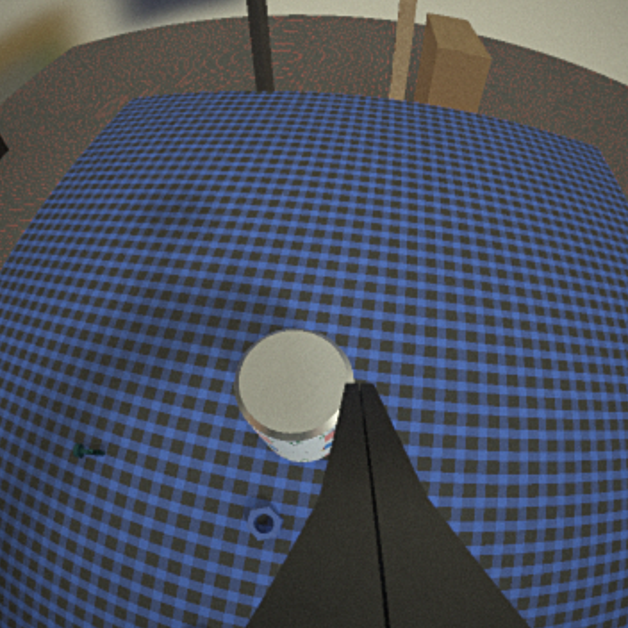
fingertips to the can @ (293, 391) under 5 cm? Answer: no
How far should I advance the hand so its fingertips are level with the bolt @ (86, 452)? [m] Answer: The approach-axis offset between the TCP and the bolt @ (86, 452) is 0.091 m.
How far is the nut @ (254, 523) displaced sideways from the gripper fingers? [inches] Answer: I need to move sideways to line up with the nut @ (254, 523), and the move is 2.8 in to the left.
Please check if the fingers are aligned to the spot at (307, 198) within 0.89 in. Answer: no
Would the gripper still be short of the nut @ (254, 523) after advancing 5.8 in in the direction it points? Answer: no
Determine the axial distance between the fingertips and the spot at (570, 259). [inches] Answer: Projected onto the approach axis, the distance from the fingertips to the spot at (570, 259) comes to 11.7 in.
